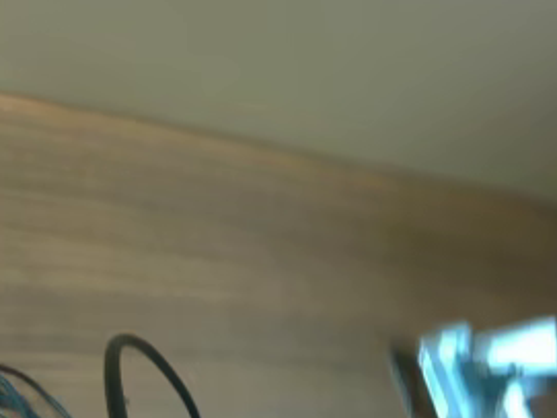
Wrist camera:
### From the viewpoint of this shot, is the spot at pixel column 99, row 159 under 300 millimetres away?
nope

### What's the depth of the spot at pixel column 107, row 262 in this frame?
Maybe 513 millimetres.

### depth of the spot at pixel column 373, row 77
It's roughly 643 millimetres from the lens.

